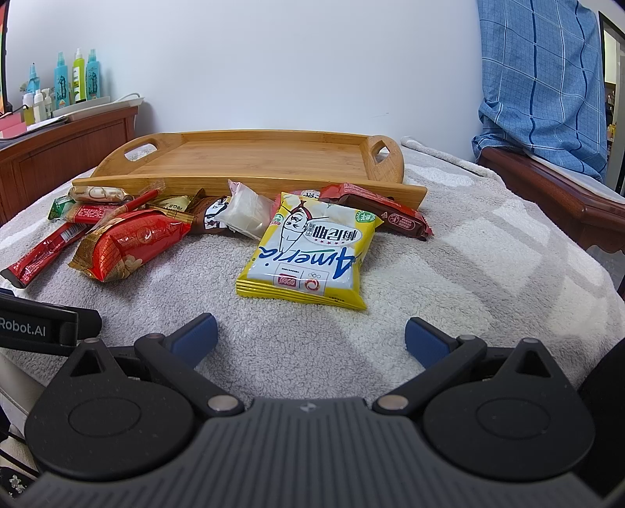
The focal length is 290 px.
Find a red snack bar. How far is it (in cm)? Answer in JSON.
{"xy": [402, 219], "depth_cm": 21.6}
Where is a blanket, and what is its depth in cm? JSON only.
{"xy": [498, 274], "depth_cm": 19.3}
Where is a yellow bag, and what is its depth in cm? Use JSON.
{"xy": [309, 256], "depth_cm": 17.2}
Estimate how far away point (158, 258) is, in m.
0.196
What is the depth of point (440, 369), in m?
0.068
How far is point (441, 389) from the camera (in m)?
0.062
